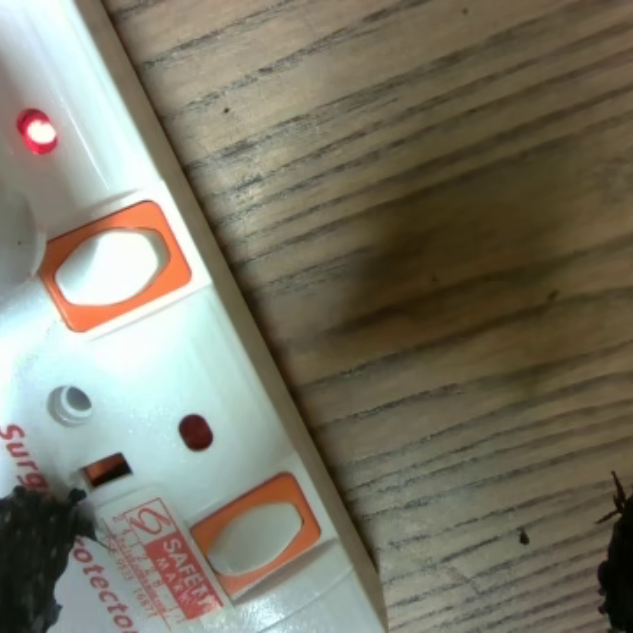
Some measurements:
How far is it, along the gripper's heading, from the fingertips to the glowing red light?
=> 1.9 centimeters
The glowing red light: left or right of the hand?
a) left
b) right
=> a
